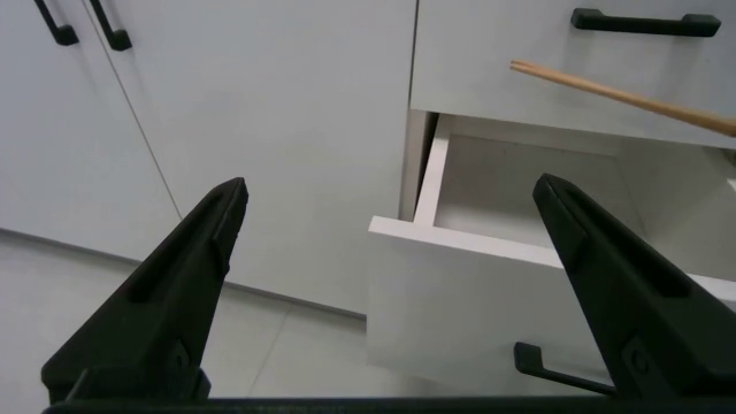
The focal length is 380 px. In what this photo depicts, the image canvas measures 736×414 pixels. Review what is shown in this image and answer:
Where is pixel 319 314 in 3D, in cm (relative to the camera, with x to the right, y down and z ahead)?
(-10.0, 21.3, 78.8)

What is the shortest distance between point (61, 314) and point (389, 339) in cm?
85.0

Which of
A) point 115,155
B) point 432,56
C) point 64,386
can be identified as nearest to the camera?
point 64,386

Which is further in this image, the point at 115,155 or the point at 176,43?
the point at 115,155

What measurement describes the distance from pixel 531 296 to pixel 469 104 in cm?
21.8

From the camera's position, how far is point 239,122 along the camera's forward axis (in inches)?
19.34

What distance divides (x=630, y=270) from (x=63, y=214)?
948 millimetres

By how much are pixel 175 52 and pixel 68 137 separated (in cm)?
30.0

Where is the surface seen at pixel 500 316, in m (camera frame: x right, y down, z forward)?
(0.109, 0.084, 0.304)

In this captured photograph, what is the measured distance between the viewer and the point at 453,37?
1.189ft

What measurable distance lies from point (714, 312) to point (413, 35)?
35.6cm

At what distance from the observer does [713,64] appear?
1.065ft

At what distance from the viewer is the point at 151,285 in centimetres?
8.3

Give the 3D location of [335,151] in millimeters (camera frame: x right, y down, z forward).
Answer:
(-40, -80, 483)

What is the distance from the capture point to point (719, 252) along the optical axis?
1.295 ft

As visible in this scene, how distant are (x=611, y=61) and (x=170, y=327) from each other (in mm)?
410

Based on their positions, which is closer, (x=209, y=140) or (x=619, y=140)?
(x=209, y=140)

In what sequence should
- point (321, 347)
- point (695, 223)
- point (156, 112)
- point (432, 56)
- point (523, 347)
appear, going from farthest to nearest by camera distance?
point (321, 347) > point (156, 112) > point (695, 223) > point (432, 56) > point (523, 347)

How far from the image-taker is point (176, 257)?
91 millimetres

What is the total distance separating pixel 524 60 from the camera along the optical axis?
0.359m

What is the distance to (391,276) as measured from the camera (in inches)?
11.85

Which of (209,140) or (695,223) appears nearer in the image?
(695,223)

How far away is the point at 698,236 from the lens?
0.426m
